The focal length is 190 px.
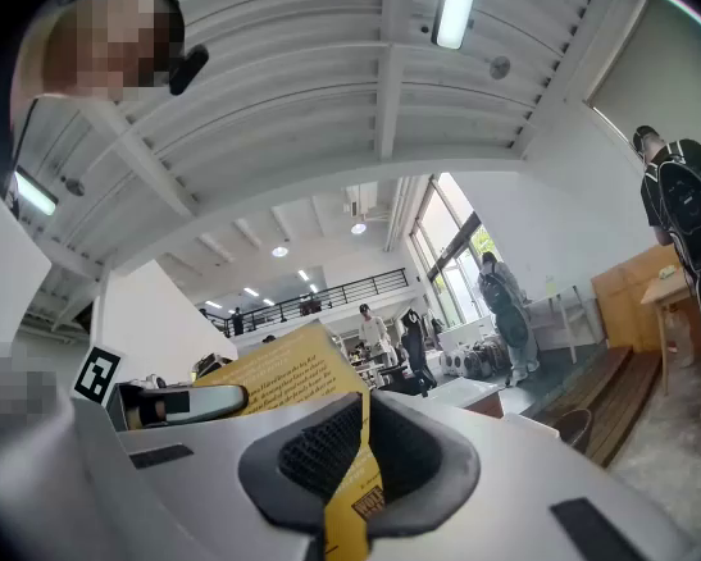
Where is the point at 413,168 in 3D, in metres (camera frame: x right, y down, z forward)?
(0.615, -1.147, 1.770)

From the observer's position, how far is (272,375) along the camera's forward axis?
0.18m

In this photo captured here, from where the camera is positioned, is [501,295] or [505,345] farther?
[505,345]

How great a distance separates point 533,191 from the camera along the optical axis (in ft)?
5.83

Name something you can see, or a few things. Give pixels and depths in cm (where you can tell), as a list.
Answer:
- yellow cover (351, 497)
- printed cover (278, 377): 17.9 cm

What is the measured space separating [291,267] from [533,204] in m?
6.57

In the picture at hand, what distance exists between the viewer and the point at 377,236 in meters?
7.25

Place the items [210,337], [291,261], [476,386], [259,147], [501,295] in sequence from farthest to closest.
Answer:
1. [291,261]
2. [210,337]
3. [501,295]
4. [259,147]
5. [476,386]

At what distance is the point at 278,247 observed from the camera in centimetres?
651.9

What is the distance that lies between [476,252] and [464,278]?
34.61 inches

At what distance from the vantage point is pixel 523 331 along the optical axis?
152.4cm

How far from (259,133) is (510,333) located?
3.01 m

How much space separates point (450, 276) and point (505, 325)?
11.613ft

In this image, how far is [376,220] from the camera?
639.1 centimetres

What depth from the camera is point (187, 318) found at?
11.384ft

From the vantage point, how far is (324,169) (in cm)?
167.0

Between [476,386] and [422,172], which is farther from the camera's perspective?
[422,172]

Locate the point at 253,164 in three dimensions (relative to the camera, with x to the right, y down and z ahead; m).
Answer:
(-0.904, -1.072, 1.581)
